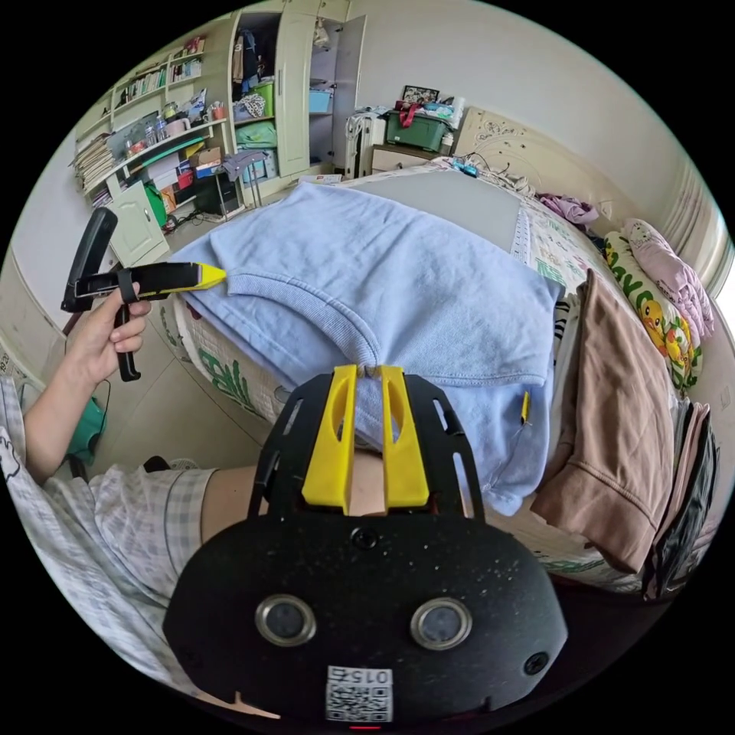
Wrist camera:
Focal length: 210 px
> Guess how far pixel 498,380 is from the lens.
Roughly 0.243 metres from the viewpoint.
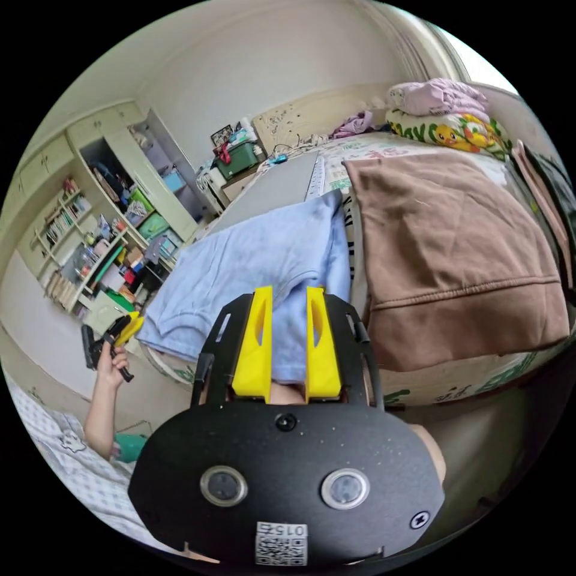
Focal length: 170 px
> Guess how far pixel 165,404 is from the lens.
Roughly 1.256 metres from the viewpoint.
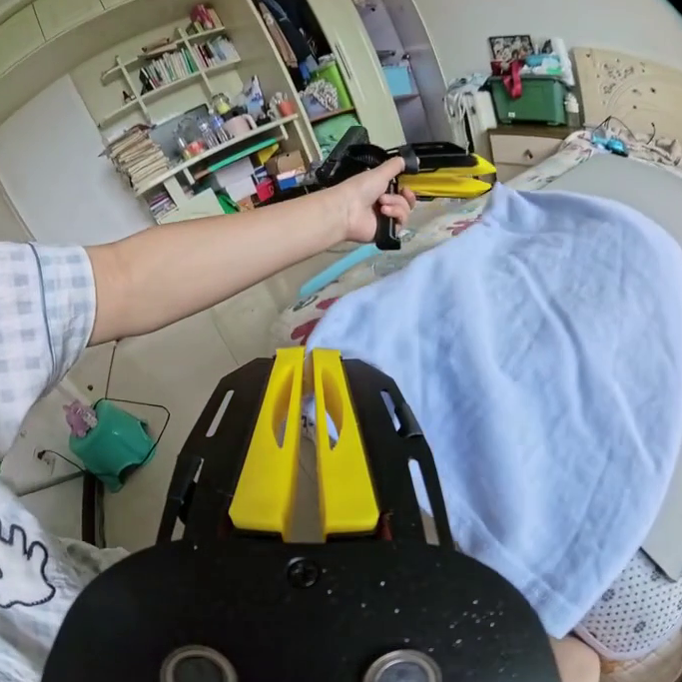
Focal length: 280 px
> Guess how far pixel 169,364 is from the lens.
Roughly 2.101 metres from the viewpoint.
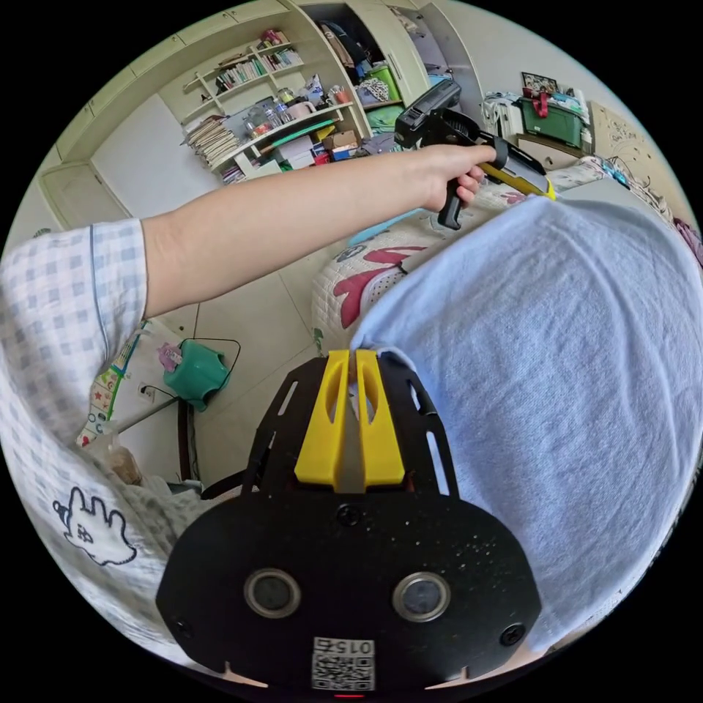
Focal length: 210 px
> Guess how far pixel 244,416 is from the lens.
Roughly 1.288 metres from the viewpoint.
